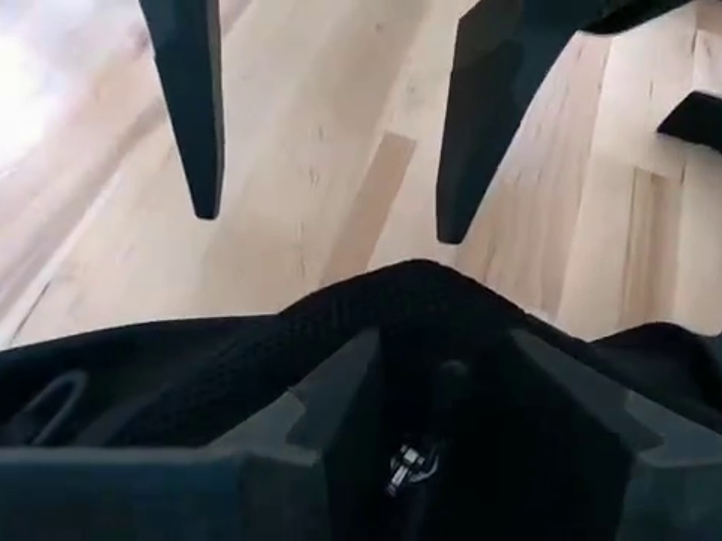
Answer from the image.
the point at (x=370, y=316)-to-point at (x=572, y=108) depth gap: 0.104 m
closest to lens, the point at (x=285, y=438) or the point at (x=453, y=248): The point at (x=285, y=438)
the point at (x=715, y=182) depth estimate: 0.200 m
